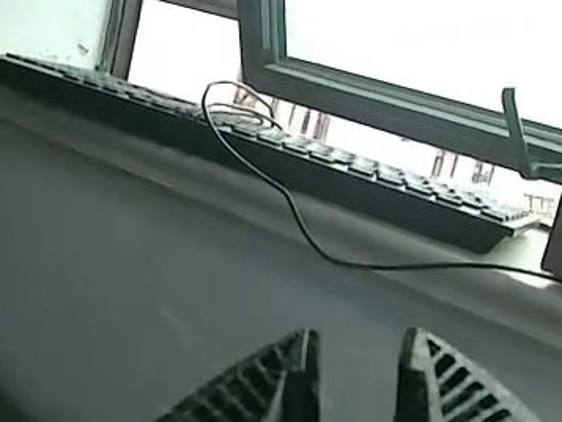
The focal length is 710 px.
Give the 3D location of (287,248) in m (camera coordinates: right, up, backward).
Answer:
(0.004, -0.025, -0.474)

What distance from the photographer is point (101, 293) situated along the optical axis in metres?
0.579

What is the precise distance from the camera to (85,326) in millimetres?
594

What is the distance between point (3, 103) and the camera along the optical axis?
1.870ft

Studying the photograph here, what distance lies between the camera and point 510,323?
14.47 inches

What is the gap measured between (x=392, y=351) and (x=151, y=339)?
204 mm

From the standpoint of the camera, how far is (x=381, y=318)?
1.449 ft

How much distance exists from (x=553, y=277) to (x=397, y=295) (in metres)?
0.105

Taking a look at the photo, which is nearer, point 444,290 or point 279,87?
point 444,290

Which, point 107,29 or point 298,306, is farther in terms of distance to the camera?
point 107,29

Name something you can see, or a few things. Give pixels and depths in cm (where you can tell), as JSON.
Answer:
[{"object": "dark keyboard", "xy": [315, 159], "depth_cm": 42.6}, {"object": "cable", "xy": [315, 249]}, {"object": "grey wall", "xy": [79, 262], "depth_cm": 58.7}]

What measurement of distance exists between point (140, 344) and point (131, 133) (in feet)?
0.552

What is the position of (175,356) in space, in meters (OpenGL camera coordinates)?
(-0.078, -0.109, -0.545)

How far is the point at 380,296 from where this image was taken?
0.439 meters

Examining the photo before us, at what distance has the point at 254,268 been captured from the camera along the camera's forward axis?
1.616 feet

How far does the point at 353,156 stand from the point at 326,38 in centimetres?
39.0

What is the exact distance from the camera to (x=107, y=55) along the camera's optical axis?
0.722 metres

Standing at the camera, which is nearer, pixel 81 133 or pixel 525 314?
pixel 525 314
